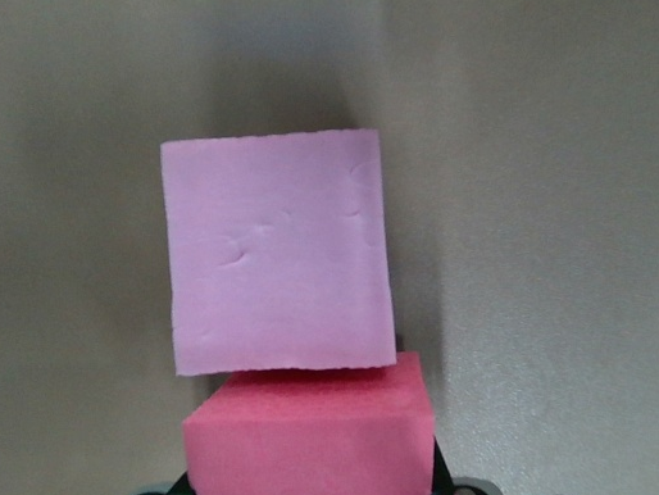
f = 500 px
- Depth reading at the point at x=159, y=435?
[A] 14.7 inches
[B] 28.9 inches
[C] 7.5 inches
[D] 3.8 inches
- C
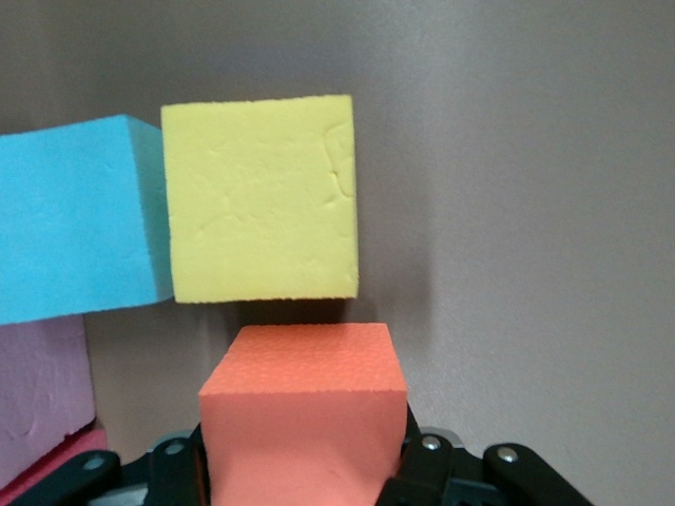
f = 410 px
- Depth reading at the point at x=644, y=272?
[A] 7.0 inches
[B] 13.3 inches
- A
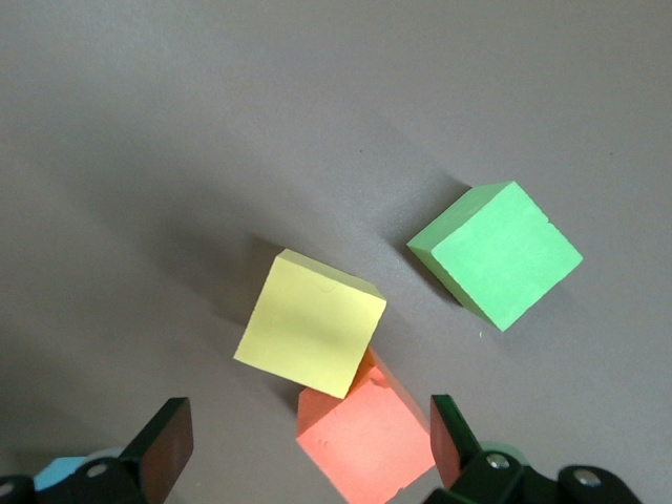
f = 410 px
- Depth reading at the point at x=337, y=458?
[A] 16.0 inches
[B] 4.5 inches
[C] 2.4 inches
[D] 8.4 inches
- D
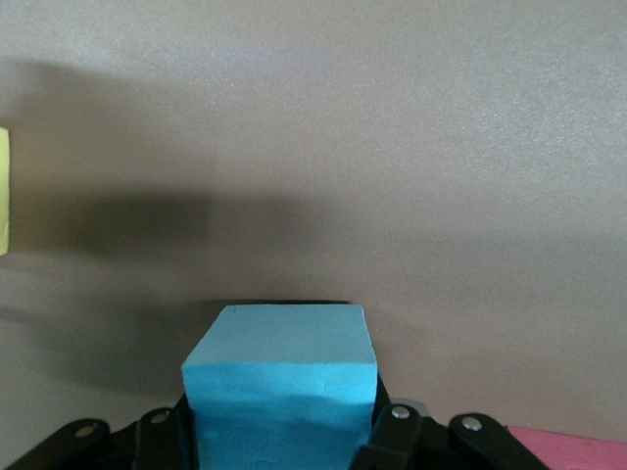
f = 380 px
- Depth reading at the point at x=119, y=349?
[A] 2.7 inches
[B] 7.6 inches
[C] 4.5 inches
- B
